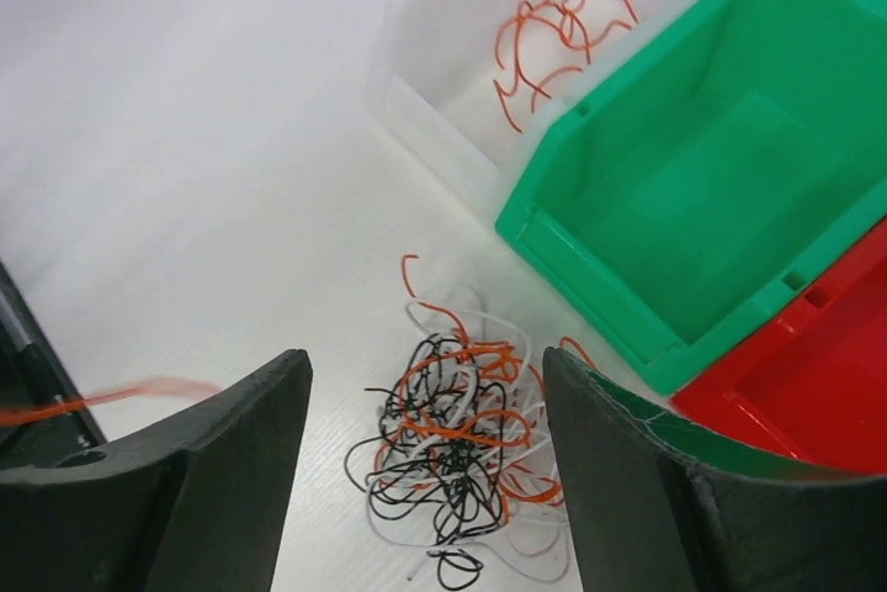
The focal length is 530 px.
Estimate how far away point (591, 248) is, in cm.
29.8
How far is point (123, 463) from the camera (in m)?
0.07
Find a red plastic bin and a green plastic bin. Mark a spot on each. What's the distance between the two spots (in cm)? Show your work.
Red plastic bin: at (828, 391), depth ≈ 25.5 cm
Green plastic bin: at (733, 157), depth ≈ 29.7 cm
Offset in the image plane ≈ 12.6 cm
Depth offset = 29.7 − 25.5 = 4.2 cm
Total distance = √(offset in the image plane² + depth offset²) = √(12.6² + 4.2²) = 13.3 cm
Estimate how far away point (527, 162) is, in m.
0.26
